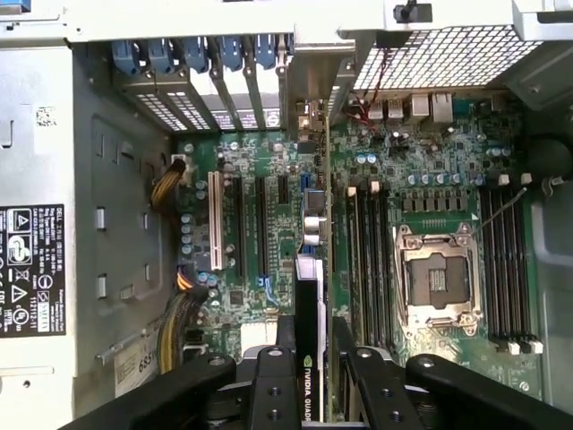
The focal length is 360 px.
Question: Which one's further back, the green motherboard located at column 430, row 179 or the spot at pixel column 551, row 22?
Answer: green motherboard located at column 430, row 179

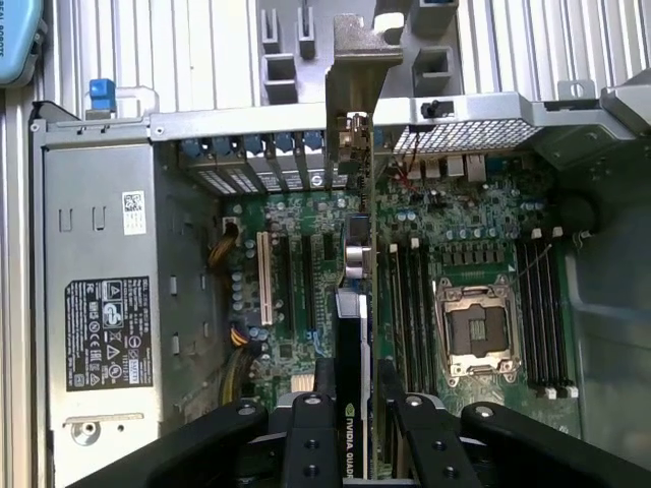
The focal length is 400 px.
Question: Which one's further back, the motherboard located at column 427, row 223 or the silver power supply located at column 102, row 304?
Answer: motherboard

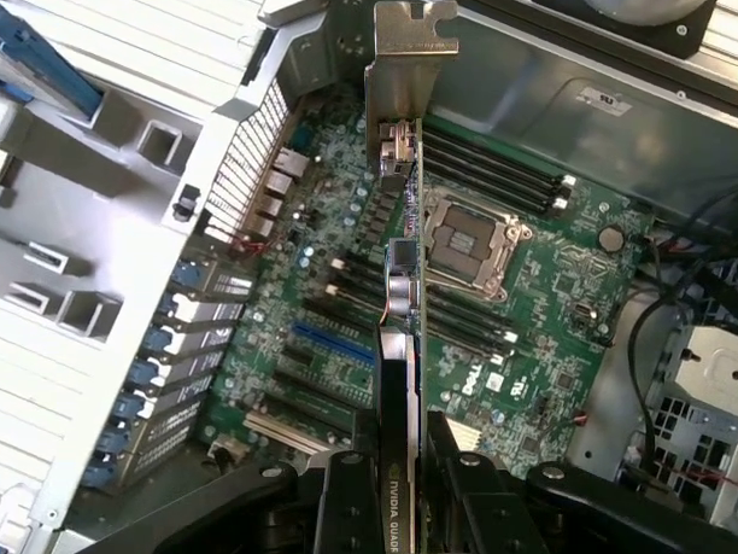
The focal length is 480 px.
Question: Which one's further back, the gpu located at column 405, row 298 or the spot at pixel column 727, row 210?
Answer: spot at pixel column 727, row 210

